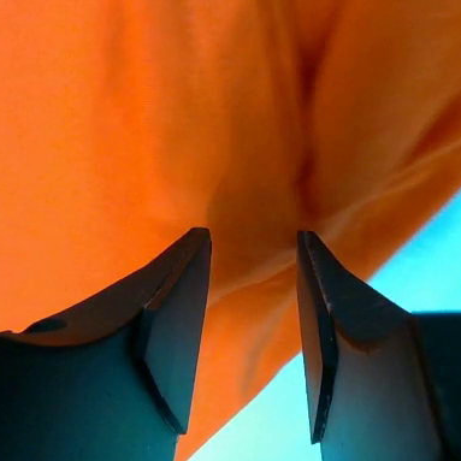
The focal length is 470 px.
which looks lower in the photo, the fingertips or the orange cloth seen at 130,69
the fingertips

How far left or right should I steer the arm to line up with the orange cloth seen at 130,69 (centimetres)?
left: 3.6

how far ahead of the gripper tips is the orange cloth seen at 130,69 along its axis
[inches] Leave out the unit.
1.4

